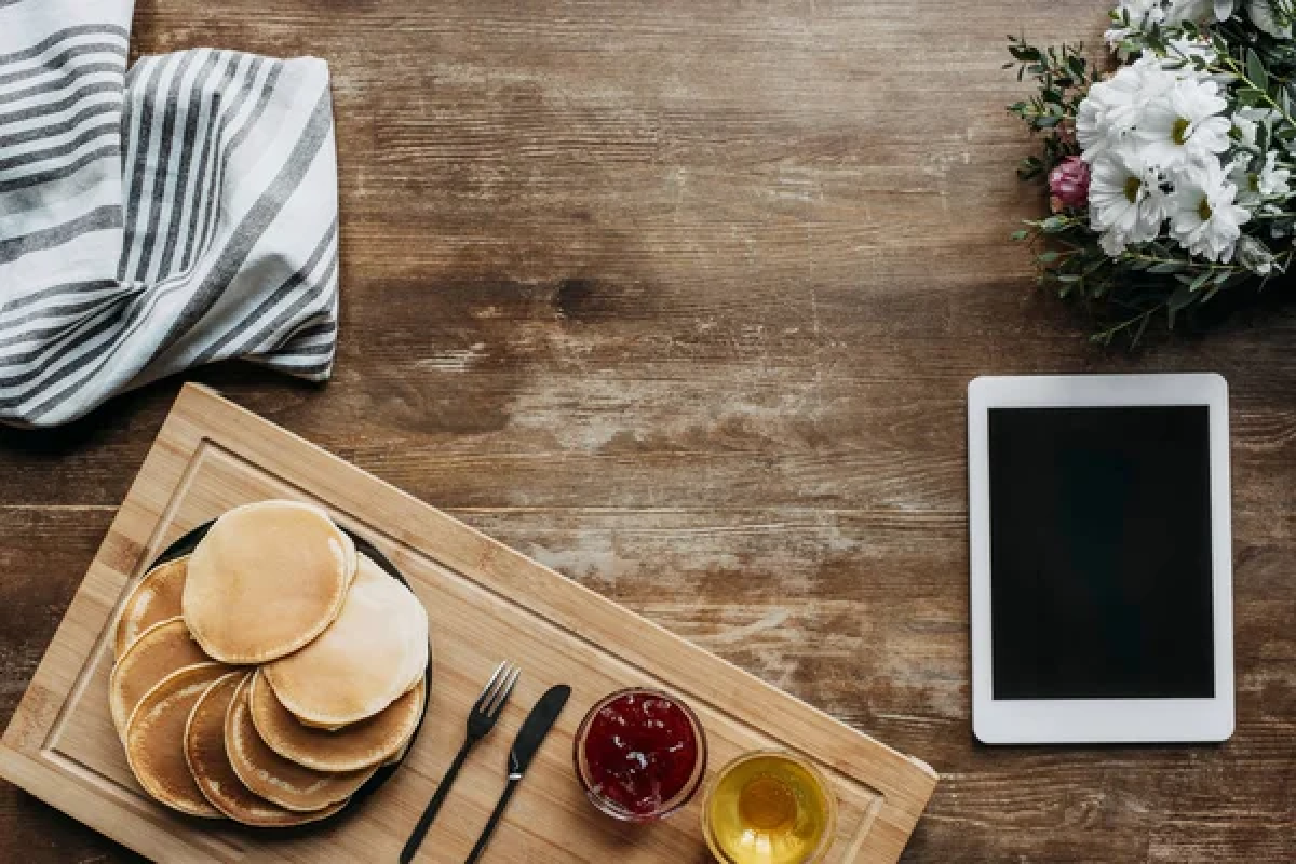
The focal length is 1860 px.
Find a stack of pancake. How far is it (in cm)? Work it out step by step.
Location: (268, 670)
Edge pixels: (152, 795), (368, 558)
Size in the image = √((368 − 152)² + (795 − 558)²) = 321 px
Real size ≈ 20.2 cm
Distance = focal length × real size ÷ size in the image = 1860 × 20.2 ÷ 321 = 117.0 cm
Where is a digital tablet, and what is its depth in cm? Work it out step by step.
Location: (1102, 560)
Edge pixels: (1098, 379), (1102, 737)
Size in the image = √((1102 − 1098)² + (737 − 379)²) = 358 px
Real size ≈ 24.3 cm
Distance = focal length × real size ÷ size in the image = 1860 × 24.3 ÷ 358 = 126.3 cm
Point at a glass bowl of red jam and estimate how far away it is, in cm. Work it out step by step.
Location: (640, 754)
Edge pixels: (625, 819), (655, 690)
Size in the image = √((655 − 625)² + (819 − 690)²) = 132 px
Real size ≈ 8.4 cm
Distance = focal length × real size ÷ size in the image = 1860 × 8.4 ÷ 132 = 118.4 cm
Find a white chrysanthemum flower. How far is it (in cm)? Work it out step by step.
Location: (1124, 199)
Edge pixels: (1124, 147), (1124, 249)
Size in the image = 249 − 147 = 102 px
Real size ≈ 6.3 cm
Distance = focal length × real size ÷ size in the image = 1860 × 6.3 ÷ 102 = 114.9 cm
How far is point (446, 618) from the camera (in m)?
1.221
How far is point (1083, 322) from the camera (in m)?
1.279
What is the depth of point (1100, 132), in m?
1.166
